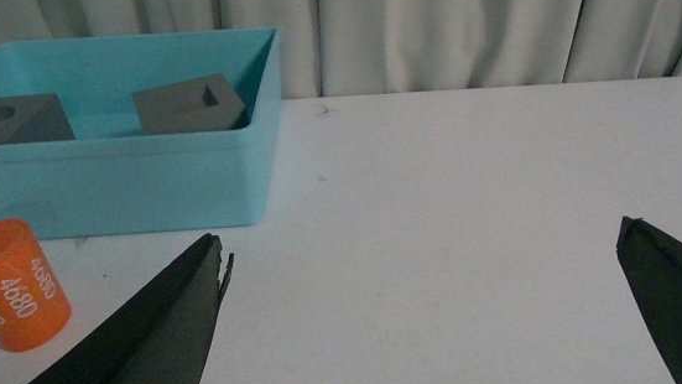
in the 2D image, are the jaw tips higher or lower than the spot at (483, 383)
higher
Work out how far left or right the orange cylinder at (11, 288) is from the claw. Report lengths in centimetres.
22.8 left
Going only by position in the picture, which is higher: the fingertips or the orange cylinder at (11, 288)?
the fingertips
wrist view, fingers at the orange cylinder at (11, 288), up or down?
down
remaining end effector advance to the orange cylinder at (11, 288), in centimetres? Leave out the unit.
13.8
